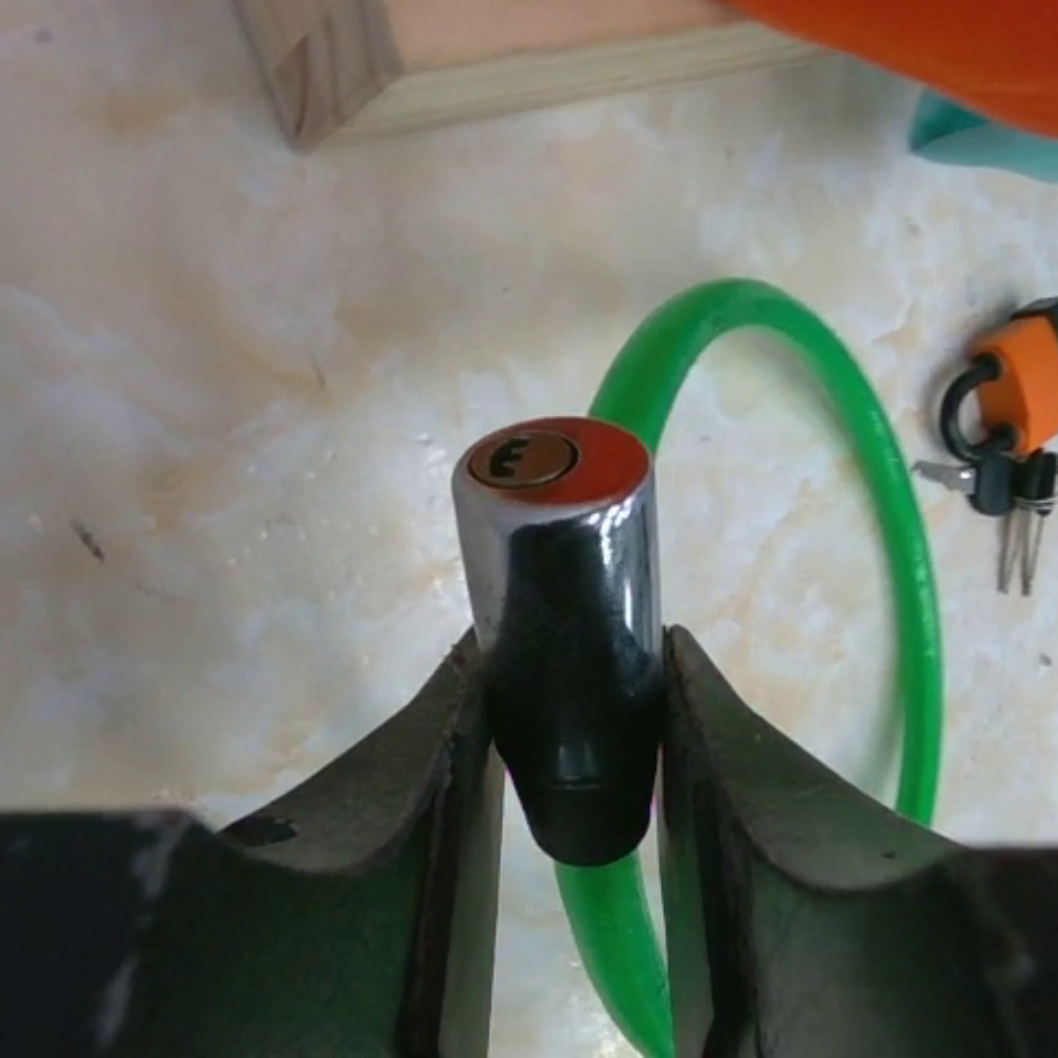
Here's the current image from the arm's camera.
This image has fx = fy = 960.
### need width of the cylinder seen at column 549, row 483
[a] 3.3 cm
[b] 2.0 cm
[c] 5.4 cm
b

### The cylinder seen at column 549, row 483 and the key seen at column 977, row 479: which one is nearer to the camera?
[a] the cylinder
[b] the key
a

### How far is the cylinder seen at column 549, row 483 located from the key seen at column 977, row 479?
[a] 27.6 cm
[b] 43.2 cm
a

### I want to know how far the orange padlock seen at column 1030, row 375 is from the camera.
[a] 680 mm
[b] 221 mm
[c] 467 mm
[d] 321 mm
d

